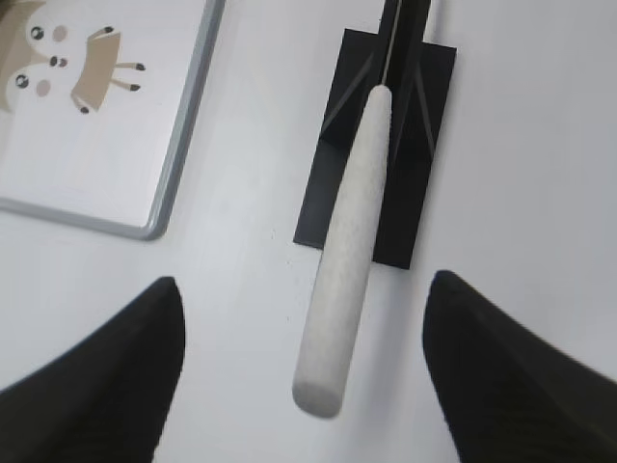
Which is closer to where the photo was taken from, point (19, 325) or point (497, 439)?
point (497, 439)
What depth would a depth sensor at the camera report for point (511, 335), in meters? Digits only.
0.088
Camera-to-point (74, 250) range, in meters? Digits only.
0.326
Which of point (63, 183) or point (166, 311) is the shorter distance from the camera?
point (166, 311)
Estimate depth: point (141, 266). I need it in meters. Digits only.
0.322
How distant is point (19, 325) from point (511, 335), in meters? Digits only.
0.334
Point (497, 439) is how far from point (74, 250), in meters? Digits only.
0.311
